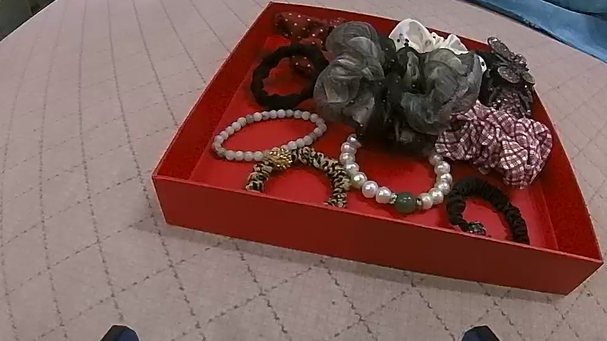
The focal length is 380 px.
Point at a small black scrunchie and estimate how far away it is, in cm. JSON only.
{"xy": [299, 49], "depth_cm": 24.8}
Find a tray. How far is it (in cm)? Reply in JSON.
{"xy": [200, 188], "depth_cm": 16.6}
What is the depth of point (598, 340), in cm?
16.0
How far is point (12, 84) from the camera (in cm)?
29.8
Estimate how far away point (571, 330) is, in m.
0.166
